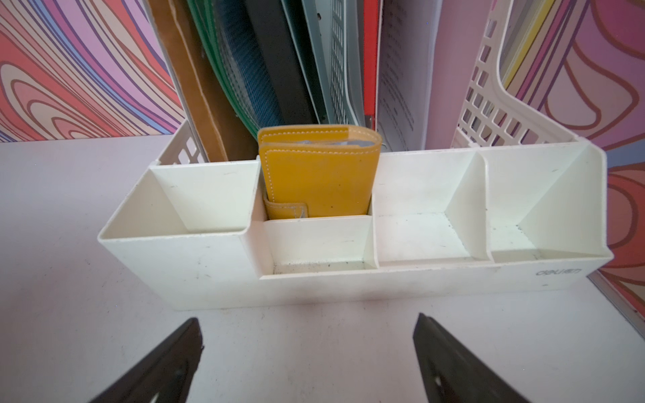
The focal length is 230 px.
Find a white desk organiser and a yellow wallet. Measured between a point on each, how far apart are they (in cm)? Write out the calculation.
White desk organiser: at (209, 272), depth ~ 14.1 cm
Yellow wallet: at (319, 175), depth ~ 14.1 cm
Offset across the image ~ 8.9 cm
Depth offset = 14.1 - 14.1 = 0.0 cm
Distance = sqrt(offset across the image**2 + depth offset**2) = sqrt(8.9**2 + 0.0**2) = 8.9 cm
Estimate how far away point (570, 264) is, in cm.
15.4
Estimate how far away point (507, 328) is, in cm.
16.4
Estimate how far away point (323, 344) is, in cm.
16.2
